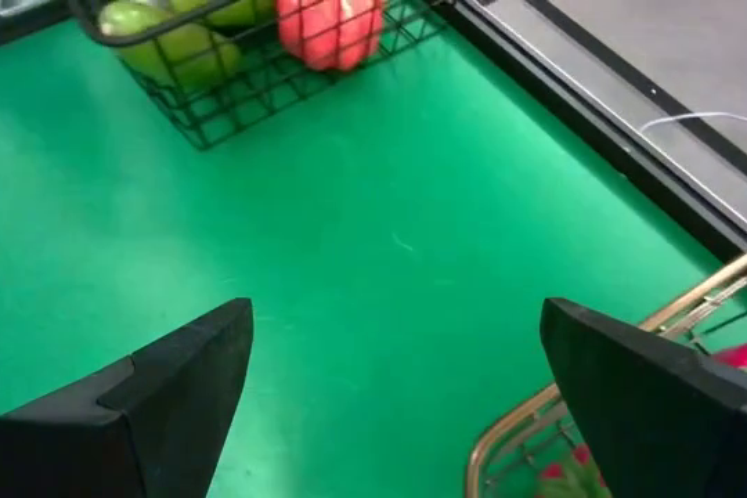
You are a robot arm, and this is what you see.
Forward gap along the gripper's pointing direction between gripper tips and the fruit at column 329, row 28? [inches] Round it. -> Around 9 in forward.
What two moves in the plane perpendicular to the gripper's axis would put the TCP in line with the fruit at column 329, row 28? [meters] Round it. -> It's 0.04 m to the left and 0.09 m up.
